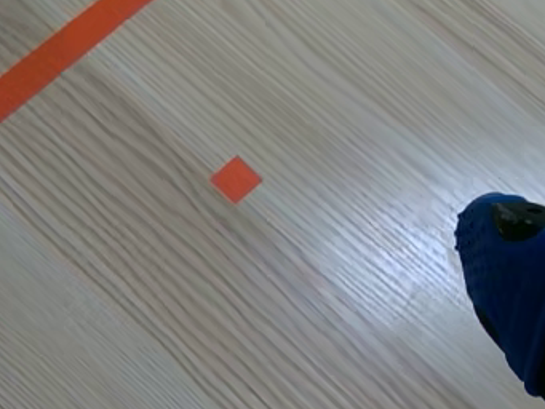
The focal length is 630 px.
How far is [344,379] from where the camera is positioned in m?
0.303

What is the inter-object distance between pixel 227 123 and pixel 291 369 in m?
0.132

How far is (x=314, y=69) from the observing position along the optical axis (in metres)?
0.355

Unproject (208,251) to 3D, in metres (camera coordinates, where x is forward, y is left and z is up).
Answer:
(0.314, 0.032, -0.024)

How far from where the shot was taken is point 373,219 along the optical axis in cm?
33.1

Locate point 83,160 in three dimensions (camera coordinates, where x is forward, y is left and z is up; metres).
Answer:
(0.321, 0.096, 0.023)

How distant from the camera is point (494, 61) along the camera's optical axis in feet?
1.224

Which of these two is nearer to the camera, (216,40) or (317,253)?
(317,253)

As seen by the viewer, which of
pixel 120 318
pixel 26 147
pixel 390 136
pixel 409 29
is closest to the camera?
pixel 120 318

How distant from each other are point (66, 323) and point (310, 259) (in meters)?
0.122

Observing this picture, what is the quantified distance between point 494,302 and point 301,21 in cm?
28.9

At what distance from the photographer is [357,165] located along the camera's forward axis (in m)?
0.339

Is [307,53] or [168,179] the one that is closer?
[168,179]

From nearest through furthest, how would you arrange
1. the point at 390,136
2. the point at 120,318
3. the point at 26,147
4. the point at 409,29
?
the point at 120,318 → the point at 26,147 → the point at 390,136 → the point at 409,29

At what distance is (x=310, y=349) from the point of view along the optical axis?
0.305 m

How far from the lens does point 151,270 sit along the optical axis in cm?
30.7

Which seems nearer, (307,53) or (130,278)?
(130,278)

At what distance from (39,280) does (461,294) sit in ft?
0.692

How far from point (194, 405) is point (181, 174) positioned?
0.114 meters

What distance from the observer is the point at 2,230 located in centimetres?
30.4

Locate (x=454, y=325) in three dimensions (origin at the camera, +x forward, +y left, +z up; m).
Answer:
(0.318, -0.093, -0.062)

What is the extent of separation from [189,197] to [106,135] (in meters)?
0.055

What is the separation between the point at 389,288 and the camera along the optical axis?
12.60 inches
